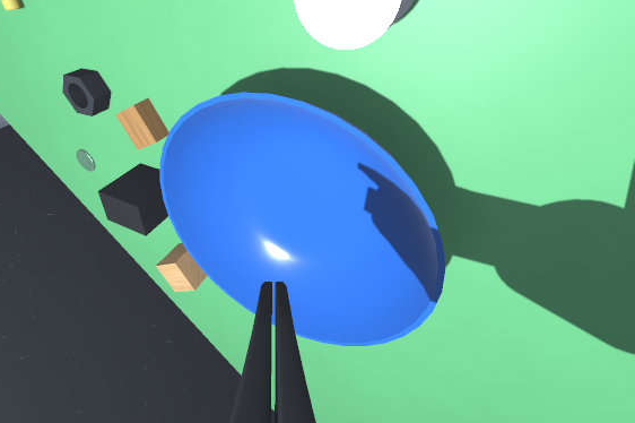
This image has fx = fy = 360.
Operator: Does the block at pixel [136, 199] lie left or right of the jaws?
Robot: left
Operator: am i left of the nut at pixel [92, 88]
Write 1 for yes and 0 for no.
Robot: 0
Operator: How far left/right must the TCP travel to sit in line with the bowl at pixel [303, 216] (m)? Roughly is fine. Digits only. Use signs: + is left.
Robot: -0.02
Operator: From the tips of the fingers, how far forward along the approach axis is the block at pixel [181, 269] (m)? Roughly is fine. Digits only.
Robot: 0.12
Operator: Determine the left-right offset of the coin at pixel [85, 160] from the fingertips. Measure in m. Roughly is fine. Digits only. Positive means left.
Robot: 0.19
Operator: Tell me the sideways distance I'd have to cover to line up with the block at pixel [181, 269]. Measure in m. Roughly is fine. Digits only. Positive means left.
Robot: 0.08
